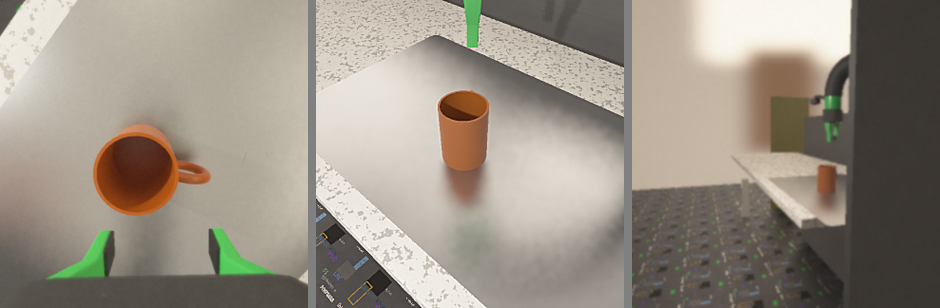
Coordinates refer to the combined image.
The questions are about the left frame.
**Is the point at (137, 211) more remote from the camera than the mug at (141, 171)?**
No.

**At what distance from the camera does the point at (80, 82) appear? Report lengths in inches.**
Roughly 12.8 inches.

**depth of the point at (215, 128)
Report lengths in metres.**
Roughly 0.333 metres from the viewpoint.

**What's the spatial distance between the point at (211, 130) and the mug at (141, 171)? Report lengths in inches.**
It's about 3.8 inches.

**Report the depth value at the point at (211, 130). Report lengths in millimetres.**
Around 333 millimetres.

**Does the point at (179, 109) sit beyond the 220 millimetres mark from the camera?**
Yes.

